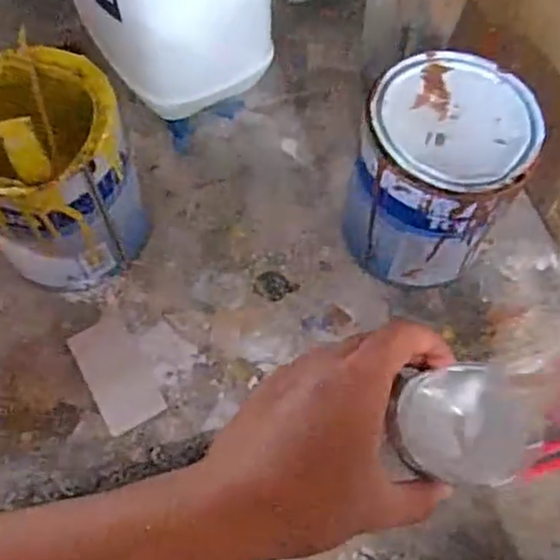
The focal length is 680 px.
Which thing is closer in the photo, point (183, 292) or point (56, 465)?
point (56, 465)

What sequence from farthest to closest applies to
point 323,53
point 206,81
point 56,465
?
point 323,53
point 206,81
point 56,465

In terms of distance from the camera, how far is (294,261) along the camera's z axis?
507 mm

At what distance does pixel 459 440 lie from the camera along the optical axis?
37.7 cm

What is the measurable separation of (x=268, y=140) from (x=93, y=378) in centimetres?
23.6

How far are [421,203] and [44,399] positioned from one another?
0.912ft

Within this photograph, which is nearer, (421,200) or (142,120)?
(421,200)

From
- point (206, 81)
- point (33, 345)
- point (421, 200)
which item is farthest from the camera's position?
point (206, 81)

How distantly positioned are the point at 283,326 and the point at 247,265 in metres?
0.057

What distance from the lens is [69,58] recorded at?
0.426m

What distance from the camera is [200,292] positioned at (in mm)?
498

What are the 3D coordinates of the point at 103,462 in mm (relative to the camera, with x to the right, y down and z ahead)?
(-112, 116, 436)

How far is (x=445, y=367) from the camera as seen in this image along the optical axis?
1.204 ft

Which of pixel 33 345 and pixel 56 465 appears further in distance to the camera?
pixel 33 345

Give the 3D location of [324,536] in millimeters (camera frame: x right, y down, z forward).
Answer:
(21, 121, 323)

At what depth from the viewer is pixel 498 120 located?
414 millimetres

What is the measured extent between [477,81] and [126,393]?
12.03 inches

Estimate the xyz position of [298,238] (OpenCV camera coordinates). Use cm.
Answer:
(1.5, -3.2, 51.9)

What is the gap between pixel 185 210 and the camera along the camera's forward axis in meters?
0.530

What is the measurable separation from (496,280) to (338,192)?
137mm

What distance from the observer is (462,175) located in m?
0.393

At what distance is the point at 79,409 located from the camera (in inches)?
17.98
